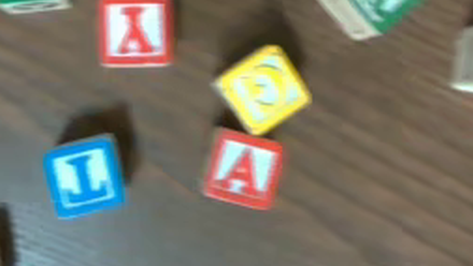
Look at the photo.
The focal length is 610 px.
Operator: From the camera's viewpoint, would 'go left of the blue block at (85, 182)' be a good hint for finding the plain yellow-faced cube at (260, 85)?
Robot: No
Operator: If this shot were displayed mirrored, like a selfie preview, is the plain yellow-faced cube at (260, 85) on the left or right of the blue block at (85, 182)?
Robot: Left
